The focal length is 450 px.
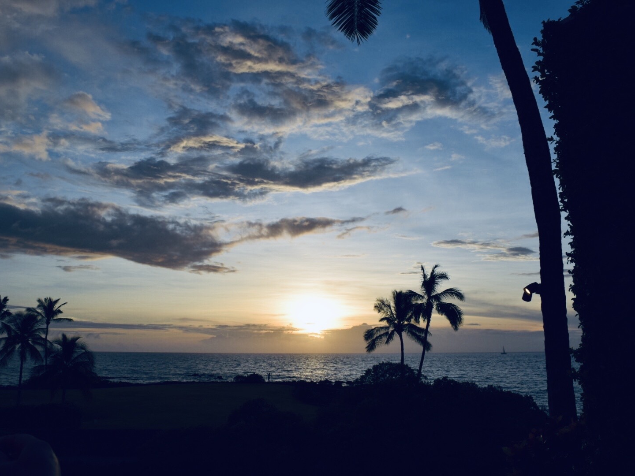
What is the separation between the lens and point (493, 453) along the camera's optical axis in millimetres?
15049

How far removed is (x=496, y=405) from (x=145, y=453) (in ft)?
43.9

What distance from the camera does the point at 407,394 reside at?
1782 centimetres

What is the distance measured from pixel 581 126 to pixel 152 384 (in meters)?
53.7

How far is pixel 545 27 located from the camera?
9053 millimetres

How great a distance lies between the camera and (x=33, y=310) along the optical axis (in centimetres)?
4711

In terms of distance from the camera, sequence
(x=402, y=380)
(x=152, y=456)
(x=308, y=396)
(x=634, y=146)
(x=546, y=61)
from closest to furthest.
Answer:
(x=634, y=146)
(x=546, y=61)
(x=152, y=456)
(x=402, y=380)
(x=308, y=396)

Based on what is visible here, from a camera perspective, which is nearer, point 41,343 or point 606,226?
point 606,226

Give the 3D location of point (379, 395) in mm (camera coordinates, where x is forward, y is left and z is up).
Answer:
(18042, -2489, -6359)

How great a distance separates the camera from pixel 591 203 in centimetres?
753

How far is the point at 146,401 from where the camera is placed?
39.1 m

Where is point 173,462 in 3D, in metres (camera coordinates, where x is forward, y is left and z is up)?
(15.26, 4.97, -7.74)

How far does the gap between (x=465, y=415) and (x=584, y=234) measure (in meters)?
10.9

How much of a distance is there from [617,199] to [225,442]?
14.5 metres

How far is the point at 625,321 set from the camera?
265 inches

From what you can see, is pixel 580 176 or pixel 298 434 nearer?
pixel 580 176

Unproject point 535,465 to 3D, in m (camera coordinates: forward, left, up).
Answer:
(6.78, -3.27, -3.43)

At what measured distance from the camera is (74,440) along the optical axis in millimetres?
18693

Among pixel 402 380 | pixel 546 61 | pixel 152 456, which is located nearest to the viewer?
pixel 546 61

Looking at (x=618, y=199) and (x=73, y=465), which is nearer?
(x=618, y=199)

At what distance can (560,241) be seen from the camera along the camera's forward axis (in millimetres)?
8568

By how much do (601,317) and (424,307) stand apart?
123 feet

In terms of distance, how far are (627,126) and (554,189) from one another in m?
1.75
